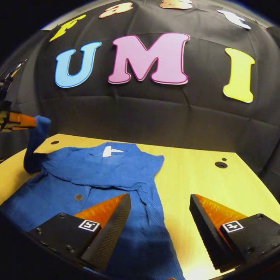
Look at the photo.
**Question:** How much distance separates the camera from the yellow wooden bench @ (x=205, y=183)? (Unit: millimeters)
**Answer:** 304 millimeters

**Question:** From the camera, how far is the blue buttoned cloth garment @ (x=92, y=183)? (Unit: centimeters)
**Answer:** 30 centimeters

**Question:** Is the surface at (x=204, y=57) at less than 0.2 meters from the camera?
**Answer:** no

